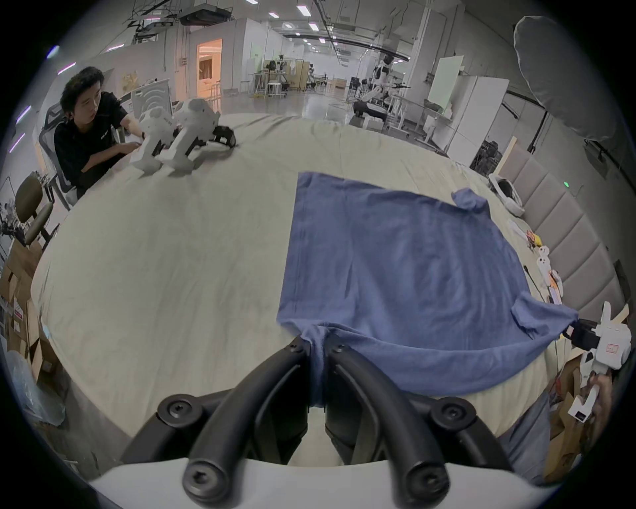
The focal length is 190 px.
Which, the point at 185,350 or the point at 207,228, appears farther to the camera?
the point at 207,228

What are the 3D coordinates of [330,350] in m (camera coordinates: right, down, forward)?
(0.006, 0.047, 0.085)

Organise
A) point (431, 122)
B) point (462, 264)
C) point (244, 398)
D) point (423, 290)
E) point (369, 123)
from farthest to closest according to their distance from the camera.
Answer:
point (431, 122) > point (369, 123) > point (462, 264) > point (423, 290) > point (244, 398)

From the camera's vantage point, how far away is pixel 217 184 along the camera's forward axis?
33.6 cm

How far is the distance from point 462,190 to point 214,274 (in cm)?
69.7

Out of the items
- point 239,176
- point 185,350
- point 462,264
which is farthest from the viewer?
point 239,176

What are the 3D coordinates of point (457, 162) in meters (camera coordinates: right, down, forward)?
(0.824, -0.548, 0.820)

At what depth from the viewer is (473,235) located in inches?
15.07

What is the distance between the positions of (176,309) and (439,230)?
0.493 m

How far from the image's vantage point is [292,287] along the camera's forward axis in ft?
0.753

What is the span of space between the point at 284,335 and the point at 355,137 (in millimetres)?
741

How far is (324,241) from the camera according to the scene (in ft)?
0.922

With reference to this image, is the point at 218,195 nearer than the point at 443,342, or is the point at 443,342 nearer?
the point at 443,342

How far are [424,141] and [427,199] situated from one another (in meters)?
3.799

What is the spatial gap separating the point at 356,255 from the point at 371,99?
13.863 ft

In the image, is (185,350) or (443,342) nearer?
(185,350)

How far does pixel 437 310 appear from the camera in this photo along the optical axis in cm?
24.1

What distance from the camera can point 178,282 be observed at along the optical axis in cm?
20.3

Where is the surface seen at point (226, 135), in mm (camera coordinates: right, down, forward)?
(-255, -337, 415)

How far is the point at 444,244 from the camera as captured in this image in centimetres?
33.3

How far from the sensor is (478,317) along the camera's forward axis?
23.9 centimetres

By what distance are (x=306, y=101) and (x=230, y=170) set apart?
15.935ft

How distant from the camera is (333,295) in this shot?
232mm
